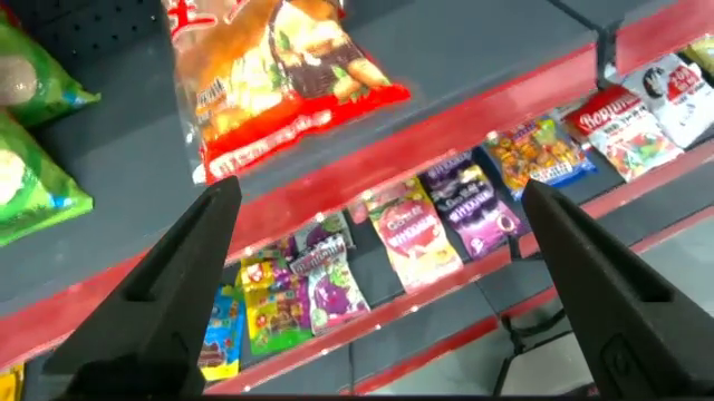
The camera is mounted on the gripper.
Question: Could you check which is nearer to the camera, pixel 580,227 or pixel 643,289?
Answer: pixel 643,289

Question: Estimate the camera's range to pixel 693,334. In meters, please.
Answer: 0.073 m

Question: What's the camera depth reading for pixel 412,47 in meters?
Answer: 0.331 m

Question: Is it more than 0.03 m from the camera to pixel 677,321? (Y/N)
Answer: Y

Question: Any idea how far pixel 643,289 is from pixel 677,321 in meters?
Answer: 0.010 m

Question: How far away from the viewer does pixel 596,320 sit in meters?
Answer: 0.091 m

Question: Estimate depth: pixel 588,293. In meters, please.
Answer: 0.094 m

